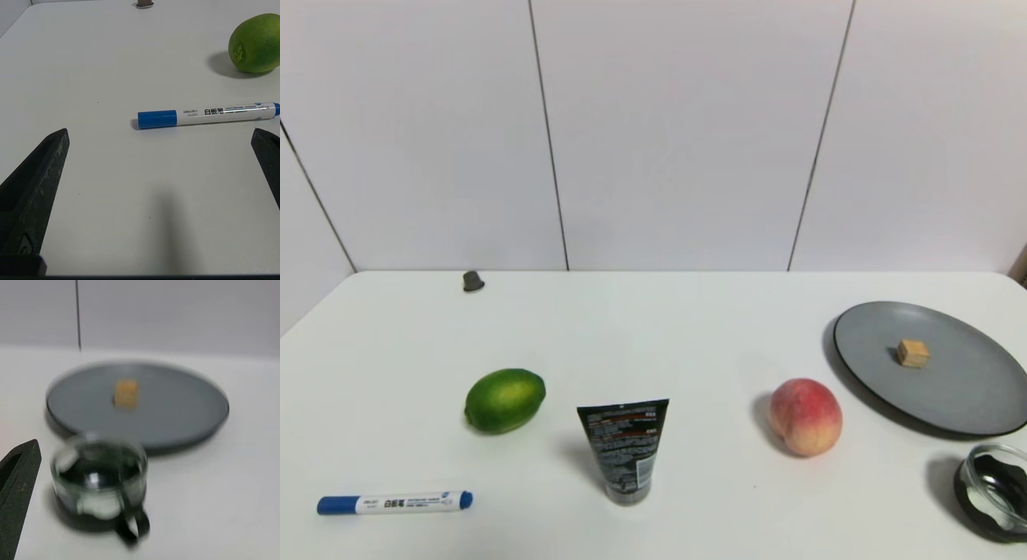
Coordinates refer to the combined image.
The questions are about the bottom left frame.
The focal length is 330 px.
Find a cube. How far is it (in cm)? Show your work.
Position in the image: (126, 392)
Endpoints: (124, 408), (127, 379)
Span in pixels = √((127 - 124)² + (408 - 379)²) = 29 px
Actual span ≈ 3.7 cm
Distance from the camera = focal length · actual span / span in pixels = 330 · 3.7 / 29 = 42.1 cm
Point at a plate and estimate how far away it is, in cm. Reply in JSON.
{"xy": [183, 412], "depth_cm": 42.2}
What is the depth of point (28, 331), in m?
0.609
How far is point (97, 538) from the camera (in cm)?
26.0
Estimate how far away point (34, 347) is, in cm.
62.4
